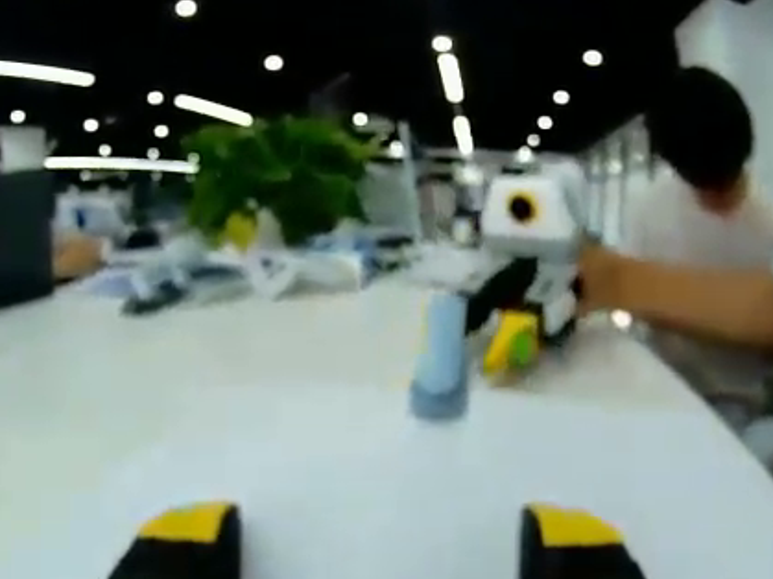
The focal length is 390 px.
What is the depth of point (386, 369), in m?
0.265
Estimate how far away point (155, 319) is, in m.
0.381
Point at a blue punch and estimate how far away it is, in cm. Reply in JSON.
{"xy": [441, 367], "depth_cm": 19.3}
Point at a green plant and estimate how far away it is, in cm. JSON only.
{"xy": [294, 166], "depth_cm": 47.6}
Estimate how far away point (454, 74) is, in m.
3.960
